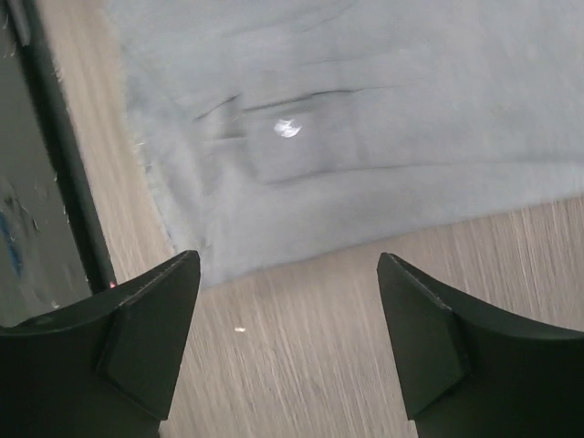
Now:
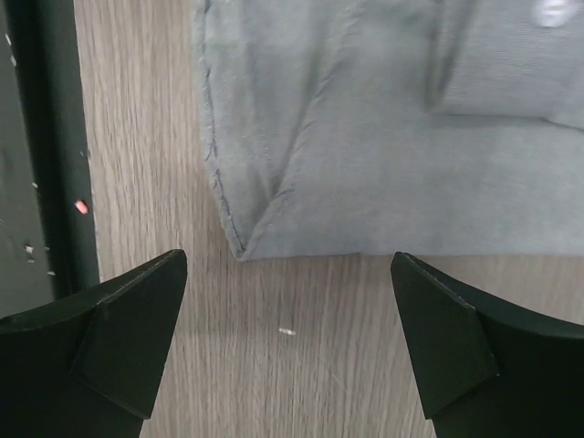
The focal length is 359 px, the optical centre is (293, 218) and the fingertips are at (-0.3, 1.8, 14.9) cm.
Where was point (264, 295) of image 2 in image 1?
[219, 309]
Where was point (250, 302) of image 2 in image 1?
[213, 316]
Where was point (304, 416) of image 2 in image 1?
[269, 386]
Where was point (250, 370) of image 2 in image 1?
[226, 362]
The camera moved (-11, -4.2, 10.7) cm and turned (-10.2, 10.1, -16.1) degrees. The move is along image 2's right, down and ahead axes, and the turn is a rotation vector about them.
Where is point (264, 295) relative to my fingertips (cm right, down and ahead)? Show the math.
In image 1: (219, 309)
Lens distortion: small
Corrected for the turn = (219, 309) rotated by (10.2, -10.1, 16.1) degrees = (139, 214)
Disparity in x = 139 − 264 = -125 px
Pixels from centre = 139 − 293 = -154 px
Depth = (focal length × move right − pixels from centre × move ahead) / disparity = (359 × (-11) − (-154) × 10.7) / (-125) = (-3949 − (-1647.8)) / (-125) = -2301.2 / (-125) = 18.4 cm
Right of the camera = (x − centre x) × depth / focal length = (264 − 293) × 18.4 / 359 = -1.5 cm
Down from the camera = (y − centre y) × depth / focal length = (295 − 218) × 18.4 / 359 = 3.9 cm
Offset = (right, down, depth) − fingertips = (-1.5, 3.9, 18.4) − (-0.3, 1.8, 14.9) = (-1.2, 2.1, 3.5) cm
Would closing now pinch that exact spot? no
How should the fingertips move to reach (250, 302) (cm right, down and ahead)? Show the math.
In image 1: (213, 316)
Lens distortion: small
Corrected for the turn = (213, 316) rotated by (10.2, -10.1, 16.1) degrees = (130, 219)
Disparity in x = 130 − 250 = -120 px
Pixels from centre = 130 − 293 = -163 px
Depth = (focal length × move right − pixels from centre × move ahead) / disparity = (359 × (-11) − (-163) × 10.7) / (-120) = (-3949 − (-1744.1)) / (-120) = -2204.9 / (-120) = 18.4 cm
Right of the camera = (x − centre x) × depth / focal length = (250 − 293) × 18.4 / 359 = -2.2 cm
Down from the camera = (y − centre y) × depth / focal length = (302 − 218) × 18.4 / 359 = 4.3 cm
Offset = (right, down, depth) − fingertips = (-2.2, 4.3, 18.4) − (-0.3, 1.8, 14.9) = (-1.9, 2.5, 3.5) cm
Would closing now pinch that exact spot? no
